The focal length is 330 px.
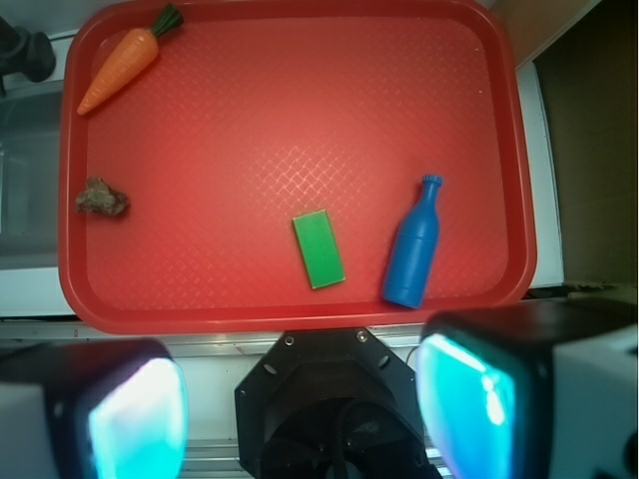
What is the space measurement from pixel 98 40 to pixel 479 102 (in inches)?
14.26

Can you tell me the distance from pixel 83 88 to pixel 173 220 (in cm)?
15.1

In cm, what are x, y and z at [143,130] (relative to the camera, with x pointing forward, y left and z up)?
(28.9, 14.4, 10.3)

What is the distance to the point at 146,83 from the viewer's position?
0.957 feet

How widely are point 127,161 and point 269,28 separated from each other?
0.18 m

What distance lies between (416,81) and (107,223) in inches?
12.13

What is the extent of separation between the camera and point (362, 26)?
0.30 m

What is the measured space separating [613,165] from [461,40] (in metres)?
0.18

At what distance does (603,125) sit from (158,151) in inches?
14.84

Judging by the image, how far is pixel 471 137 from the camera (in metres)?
0.29

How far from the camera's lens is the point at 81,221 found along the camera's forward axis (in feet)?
0.92

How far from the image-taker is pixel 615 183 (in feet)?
0.78

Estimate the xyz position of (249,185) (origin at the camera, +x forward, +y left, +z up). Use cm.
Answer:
(28.8, 4.8, 5.2)

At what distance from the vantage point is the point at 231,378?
283 millimetres

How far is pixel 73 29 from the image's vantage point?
0.30 meters

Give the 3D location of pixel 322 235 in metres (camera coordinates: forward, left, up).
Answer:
(0.279, -0.016, 0.008)

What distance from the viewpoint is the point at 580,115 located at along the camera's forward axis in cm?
26.5

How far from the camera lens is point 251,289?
0.28 meters
